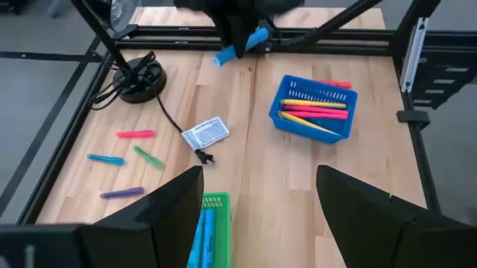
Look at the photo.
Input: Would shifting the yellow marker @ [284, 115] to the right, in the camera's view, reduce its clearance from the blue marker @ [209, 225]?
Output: No.
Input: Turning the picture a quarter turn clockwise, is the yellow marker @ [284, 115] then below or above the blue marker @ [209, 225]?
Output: Below.
